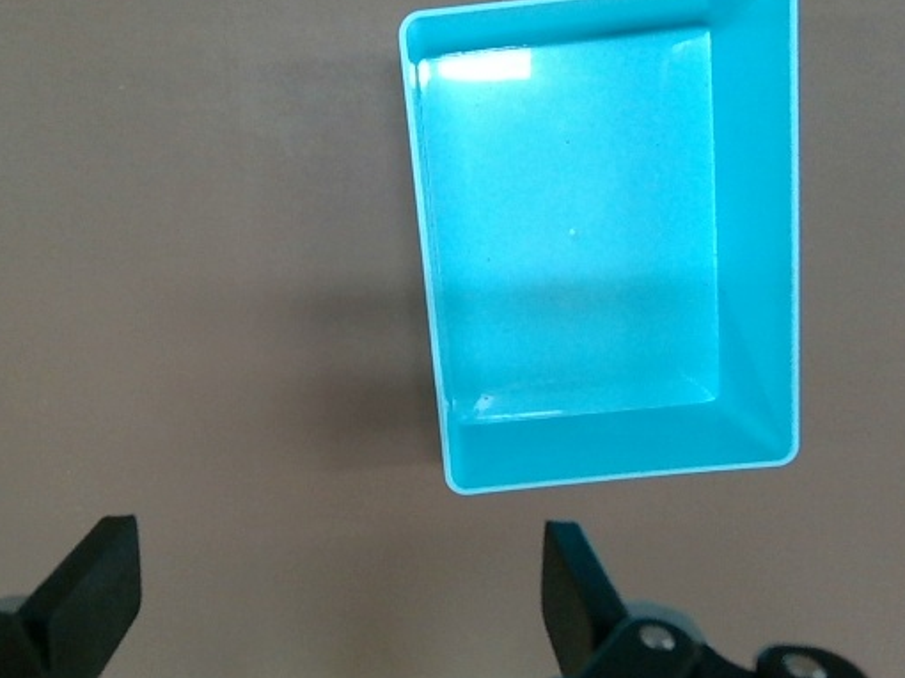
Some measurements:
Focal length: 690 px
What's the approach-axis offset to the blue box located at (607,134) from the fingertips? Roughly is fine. 0.38 m.
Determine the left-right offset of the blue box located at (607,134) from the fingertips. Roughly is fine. Right by 0.18 m.
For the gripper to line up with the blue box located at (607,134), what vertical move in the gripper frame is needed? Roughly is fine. Up by 0.14 m.
